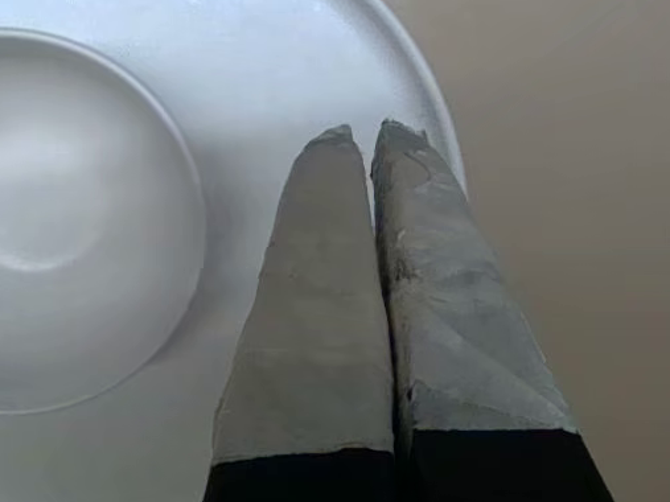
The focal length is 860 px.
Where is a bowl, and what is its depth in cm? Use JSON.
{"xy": [3, 221], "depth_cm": 31.3}
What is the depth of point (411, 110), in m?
0.33
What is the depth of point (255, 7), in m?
0.32
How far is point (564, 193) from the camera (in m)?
0.35
